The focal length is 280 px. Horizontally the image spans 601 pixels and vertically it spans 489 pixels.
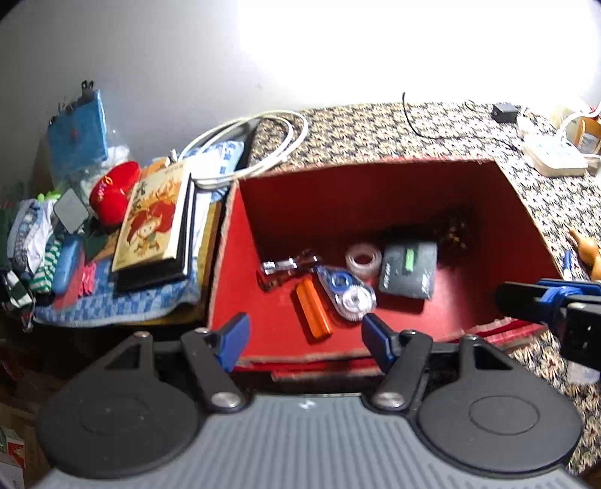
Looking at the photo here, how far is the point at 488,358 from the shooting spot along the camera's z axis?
0.240 ft

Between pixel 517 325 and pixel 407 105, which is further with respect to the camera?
pixel 407 105

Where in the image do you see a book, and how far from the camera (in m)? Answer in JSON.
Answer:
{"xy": [154, 221], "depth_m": 0.394}

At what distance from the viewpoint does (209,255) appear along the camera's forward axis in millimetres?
388

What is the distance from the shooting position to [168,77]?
472mm

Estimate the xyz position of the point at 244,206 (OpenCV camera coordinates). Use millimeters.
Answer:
(-66, -43, 280)

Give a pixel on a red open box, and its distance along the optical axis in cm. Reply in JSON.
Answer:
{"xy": [337, 196], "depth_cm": 28.7}

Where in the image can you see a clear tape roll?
[364, 259]

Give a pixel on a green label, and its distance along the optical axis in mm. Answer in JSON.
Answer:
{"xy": [410, 257], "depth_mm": 299}

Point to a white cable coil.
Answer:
(248, 150)

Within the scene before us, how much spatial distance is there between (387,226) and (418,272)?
0.068 m

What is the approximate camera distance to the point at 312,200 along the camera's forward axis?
29.0cm

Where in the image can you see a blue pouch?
[81,128]

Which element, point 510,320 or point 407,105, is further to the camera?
point 407,105

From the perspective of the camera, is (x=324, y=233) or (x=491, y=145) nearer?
(x=324, y=233)

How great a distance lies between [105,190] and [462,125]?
741 mm

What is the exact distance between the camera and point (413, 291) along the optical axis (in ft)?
0.911

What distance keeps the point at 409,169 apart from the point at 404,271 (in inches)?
4.27

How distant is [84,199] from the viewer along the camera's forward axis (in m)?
0.508

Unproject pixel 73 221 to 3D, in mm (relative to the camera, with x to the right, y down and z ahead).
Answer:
(-458, -52, 397)

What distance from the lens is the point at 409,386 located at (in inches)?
2.51

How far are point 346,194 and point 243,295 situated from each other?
14.5 centimetres

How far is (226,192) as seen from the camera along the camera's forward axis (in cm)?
47.4
